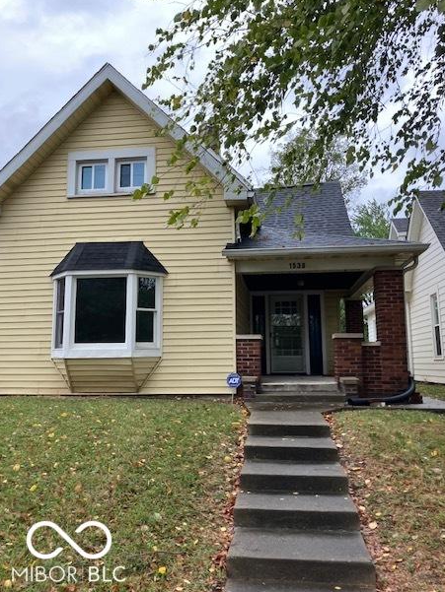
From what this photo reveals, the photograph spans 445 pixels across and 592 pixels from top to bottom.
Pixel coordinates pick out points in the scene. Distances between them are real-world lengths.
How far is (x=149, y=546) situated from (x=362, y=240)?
23.9ft

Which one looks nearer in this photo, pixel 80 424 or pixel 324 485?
pixel 324 485

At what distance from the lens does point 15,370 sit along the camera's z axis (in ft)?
33.7

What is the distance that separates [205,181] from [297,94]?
139 centimetres

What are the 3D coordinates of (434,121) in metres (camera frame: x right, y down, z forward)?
(2.57, -2.11, 6.08)

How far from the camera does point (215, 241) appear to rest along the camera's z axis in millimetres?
9994

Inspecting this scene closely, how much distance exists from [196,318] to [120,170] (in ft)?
11.6

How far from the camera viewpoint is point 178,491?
16.1 feet

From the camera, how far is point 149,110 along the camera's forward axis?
9.95 metres

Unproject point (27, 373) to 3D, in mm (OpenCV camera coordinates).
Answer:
(-3998, 1595, 10238)

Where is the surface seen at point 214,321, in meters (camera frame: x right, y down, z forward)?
(-0.16, 0.50, 9.83)

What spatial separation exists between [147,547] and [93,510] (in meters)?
0.68

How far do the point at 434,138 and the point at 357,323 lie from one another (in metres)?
8.17

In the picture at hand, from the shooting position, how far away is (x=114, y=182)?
34.1 feet

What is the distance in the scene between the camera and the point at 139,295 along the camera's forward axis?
974 centimetres

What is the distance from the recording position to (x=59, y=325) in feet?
33.0

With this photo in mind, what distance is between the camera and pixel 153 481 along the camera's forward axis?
5023 millimetres

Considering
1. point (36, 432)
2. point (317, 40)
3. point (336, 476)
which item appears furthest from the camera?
point (36, 432)

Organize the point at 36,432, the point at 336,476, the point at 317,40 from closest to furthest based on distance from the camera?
the point at 317,40
the point at 336,476
the point at 36,432

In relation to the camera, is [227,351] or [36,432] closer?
[36,432]

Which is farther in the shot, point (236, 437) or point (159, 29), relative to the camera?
point (236, 437)

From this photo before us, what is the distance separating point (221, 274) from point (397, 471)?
18.0 feet

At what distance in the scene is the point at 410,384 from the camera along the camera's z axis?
9.41 meters
